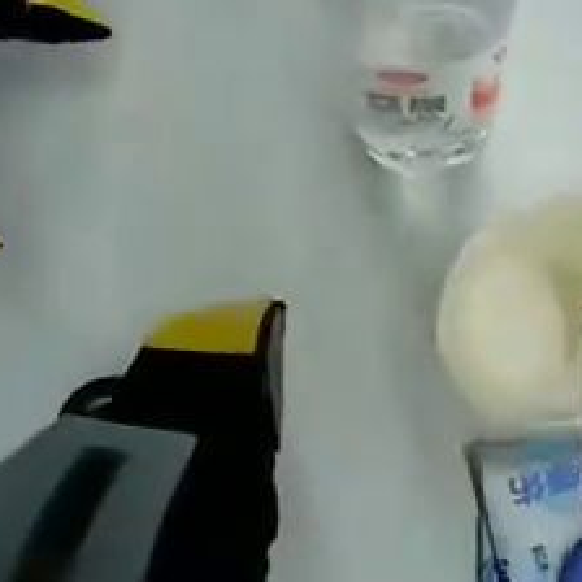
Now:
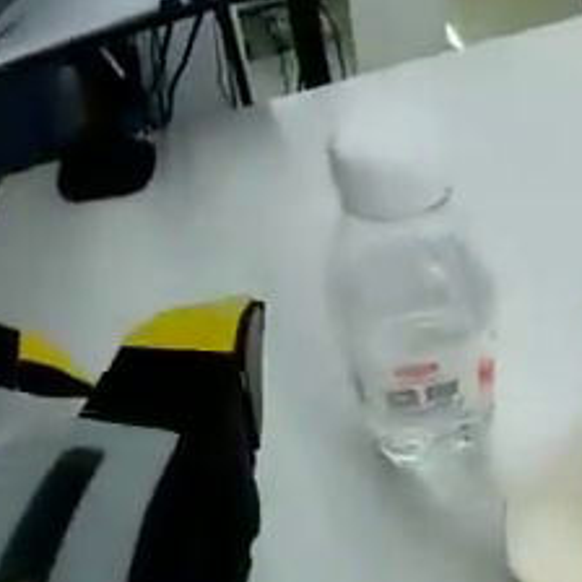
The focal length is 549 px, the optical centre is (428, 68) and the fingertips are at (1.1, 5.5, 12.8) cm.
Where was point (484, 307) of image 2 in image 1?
[502, 14]
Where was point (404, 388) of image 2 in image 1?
[386, 93]
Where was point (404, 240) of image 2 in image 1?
out of view
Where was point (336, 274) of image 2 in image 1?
out of view
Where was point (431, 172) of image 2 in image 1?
out of view
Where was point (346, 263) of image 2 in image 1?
out of view
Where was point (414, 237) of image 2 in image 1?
out of view
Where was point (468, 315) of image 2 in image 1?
[484, 17]
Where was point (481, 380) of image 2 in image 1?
[476, 104]
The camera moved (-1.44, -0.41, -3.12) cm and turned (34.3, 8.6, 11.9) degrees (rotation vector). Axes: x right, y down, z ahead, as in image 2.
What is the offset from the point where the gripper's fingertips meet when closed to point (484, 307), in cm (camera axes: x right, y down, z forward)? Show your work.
Same point in image 1: (502, 14)
Lens distortion: too large to triangulate
Depth by eye: about 15.9 cm
Right of the camera: about 1.7 cm
Down from the camera: about 7.5 cm
From the fingertips = (right, down, depth) - fingertips = (1.7, 7.5, 15.9) - (1.1, 5.5, 12.8) = (0.6, 2.0, 3.1) cm
Is that point where the fingertips would close? no
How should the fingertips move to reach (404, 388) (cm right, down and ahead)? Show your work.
Same point in image 1: (386, 93)
Lens distortion: too large to triangulate
Depth by eye: about 15.5 cm
Right of the camera: about -0.8 cm
Down from the camera: about 10.3 cm
From the fingertips = (right, down, depth) - fingertips = (-0.8, 10.3, 15.5) - (1.1, 5.5, 12.8) = (-1.9, 4.8, 2.7) cm
Is that point where the fingertips would close? no
